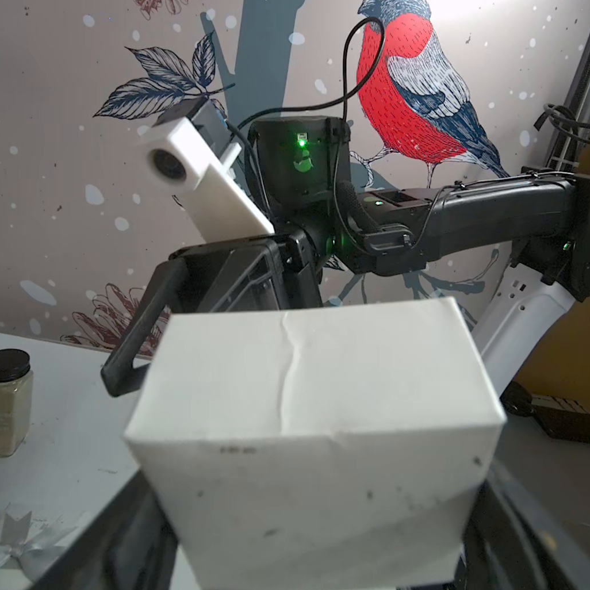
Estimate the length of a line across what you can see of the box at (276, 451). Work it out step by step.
Actual span ≈ 6.5 cm
Endpoints: (137, 460), (498, 438)
Apparent span = sqrt((498 - 137)^2 + (460 - 438)^2) = 362 px
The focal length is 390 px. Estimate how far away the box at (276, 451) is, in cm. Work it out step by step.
Distance = focal length * actual span / apparent span = 390 * 6.5 / 362 = 7.0 cm
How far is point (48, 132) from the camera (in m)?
0.62
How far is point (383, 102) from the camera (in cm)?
66.1
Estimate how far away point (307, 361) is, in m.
0.08
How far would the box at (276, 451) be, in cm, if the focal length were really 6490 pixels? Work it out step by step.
Distance = focal length * actual span / apparent span = 6490 * 6.5 / 362 = 116.5 cm
